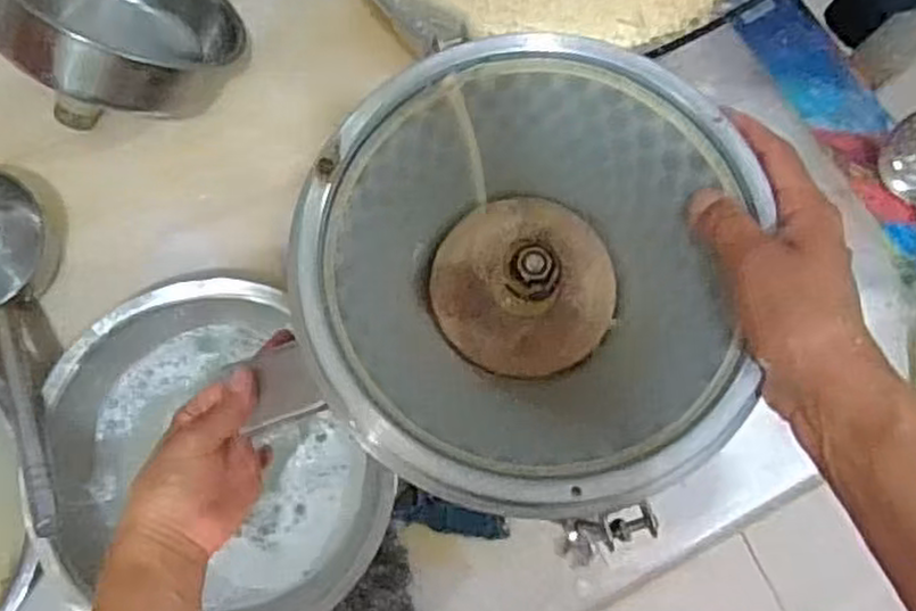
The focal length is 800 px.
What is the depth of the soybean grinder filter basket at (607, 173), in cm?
41.8
